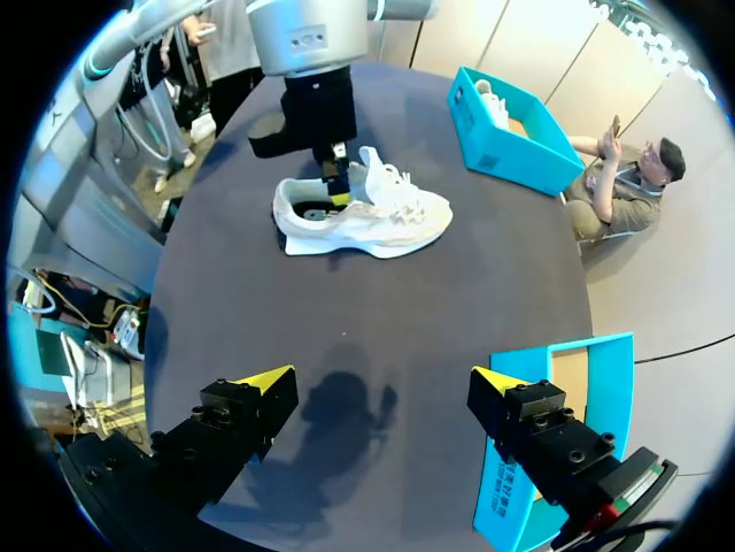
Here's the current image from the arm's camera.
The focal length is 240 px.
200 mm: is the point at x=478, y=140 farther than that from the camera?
yes
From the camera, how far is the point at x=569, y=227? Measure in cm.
~50.9 cm
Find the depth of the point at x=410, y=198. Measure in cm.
~33.2 cm
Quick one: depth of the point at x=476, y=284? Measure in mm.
~409 mm
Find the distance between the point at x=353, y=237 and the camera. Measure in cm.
~34.5 cm
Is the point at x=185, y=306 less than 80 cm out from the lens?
yes
